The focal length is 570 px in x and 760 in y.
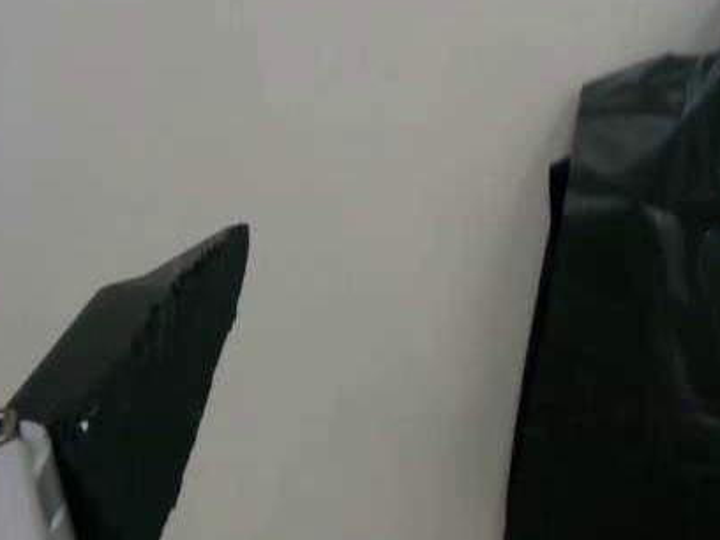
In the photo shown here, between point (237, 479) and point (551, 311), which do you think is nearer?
point (551, 311)

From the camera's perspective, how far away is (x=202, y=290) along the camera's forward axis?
107 millimetres

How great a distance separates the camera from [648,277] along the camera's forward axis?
1.492 feet

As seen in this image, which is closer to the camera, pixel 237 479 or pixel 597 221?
pixel 597 221

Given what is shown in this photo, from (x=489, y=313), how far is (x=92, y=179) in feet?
1.105

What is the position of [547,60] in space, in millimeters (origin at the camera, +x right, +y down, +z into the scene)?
(154, -128, 451)

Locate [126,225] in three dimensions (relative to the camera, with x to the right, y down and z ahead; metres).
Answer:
(-0.187, -0.028, 0.488)

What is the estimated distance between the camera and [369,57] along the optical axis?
0.454m

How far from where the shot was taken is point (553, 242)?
18.49 inches

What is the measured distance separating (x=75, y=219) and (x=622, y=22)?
46.0cm

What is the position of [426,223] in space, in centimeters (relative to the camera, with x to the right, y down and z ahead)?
(5.7, -2.9, 48.1)

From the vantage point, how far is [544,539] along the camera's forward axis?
496 mm

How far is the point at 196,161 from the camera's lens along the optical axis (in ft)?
1.559

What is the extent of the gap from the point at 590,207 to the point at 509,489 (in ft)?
0.680

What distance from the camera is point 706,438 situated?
19.21 inches

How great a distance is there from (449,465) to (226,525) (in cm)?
20.8

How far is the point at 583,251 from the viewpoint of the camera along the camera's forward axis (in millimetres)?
440

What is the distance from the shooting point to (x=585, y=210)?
434mm

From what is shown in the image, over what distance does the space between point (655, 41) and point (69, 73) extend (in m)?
0.467

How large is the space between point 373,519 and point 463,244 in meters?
0.213
